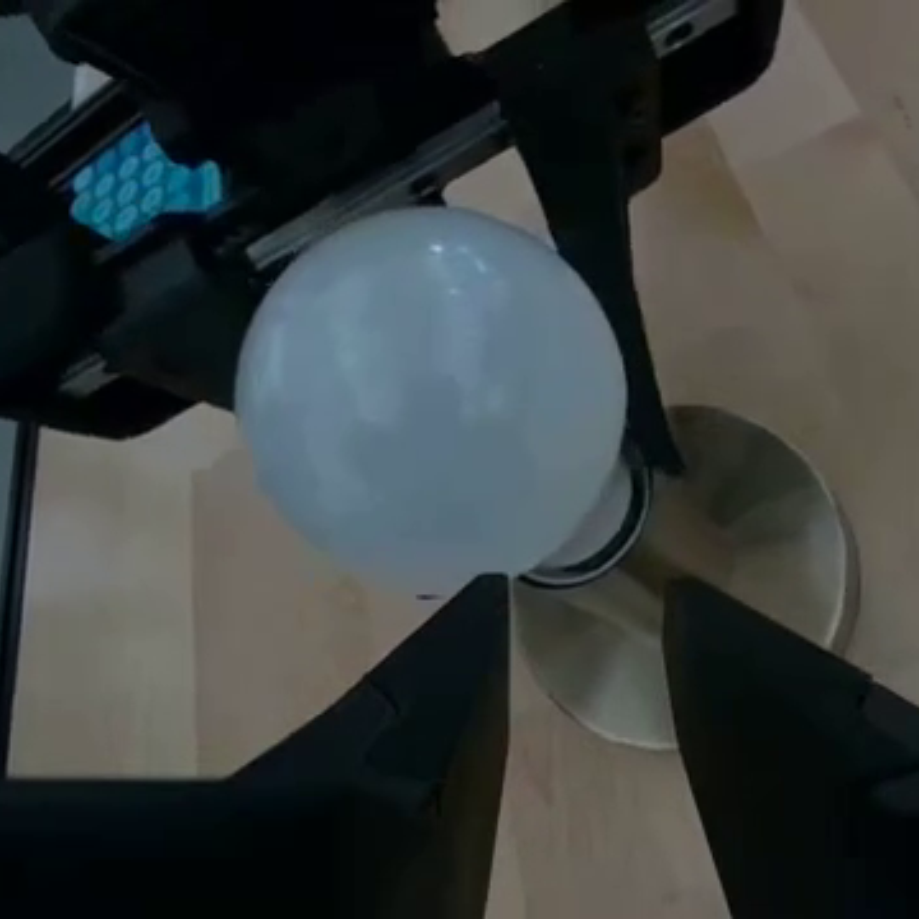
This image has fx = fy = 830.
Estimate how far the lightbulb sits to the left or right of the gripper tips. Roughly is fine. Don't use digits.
Left: nineteen millimetres
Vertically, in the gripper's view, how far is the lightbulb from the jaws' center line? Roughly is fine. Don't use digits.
Up: twenty-six millimetres
